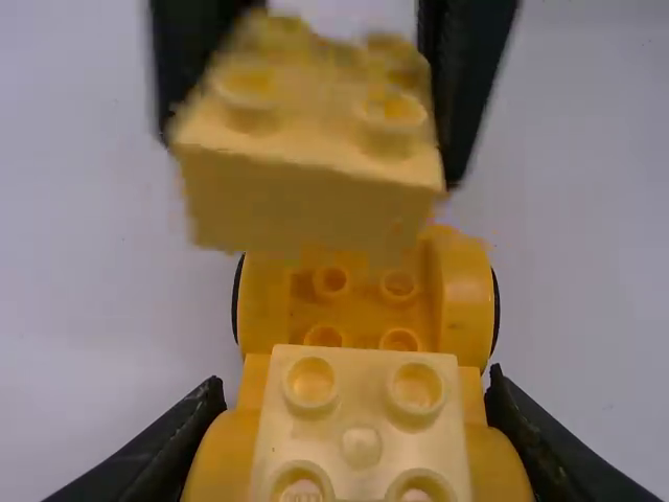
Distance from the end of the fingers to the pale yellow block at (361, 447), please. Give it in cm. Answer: 3
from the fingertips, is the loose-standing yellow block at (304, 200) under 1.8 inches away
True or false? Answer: False.
